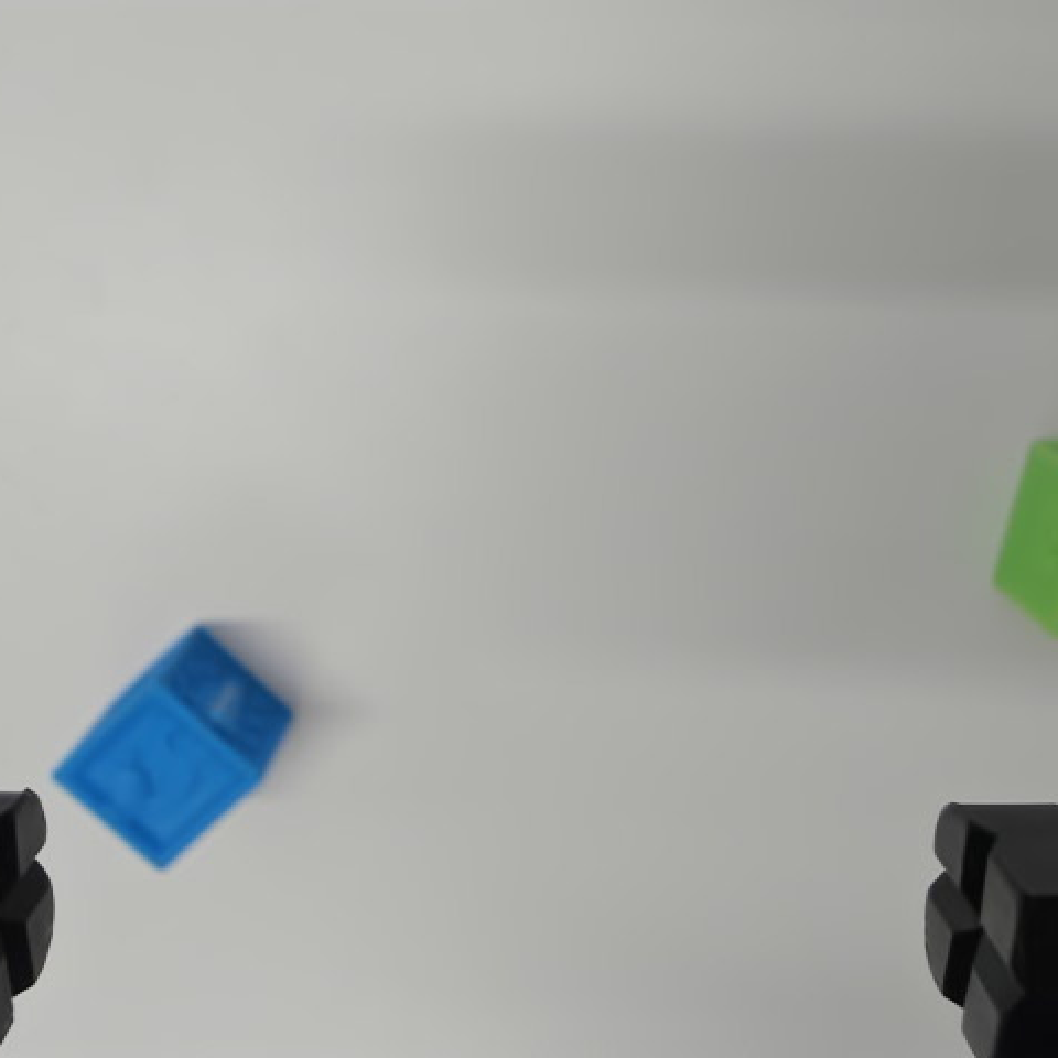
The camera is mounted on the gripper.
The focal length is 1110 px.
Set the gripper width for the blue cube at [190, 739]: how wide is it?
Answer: To fit around the blue cube at [190, 739], the fingers should spread 73 mm.
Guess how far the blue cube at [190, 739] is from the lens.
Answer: Measured from the camera, the blue cube at [190, 739] is 393 mm away.
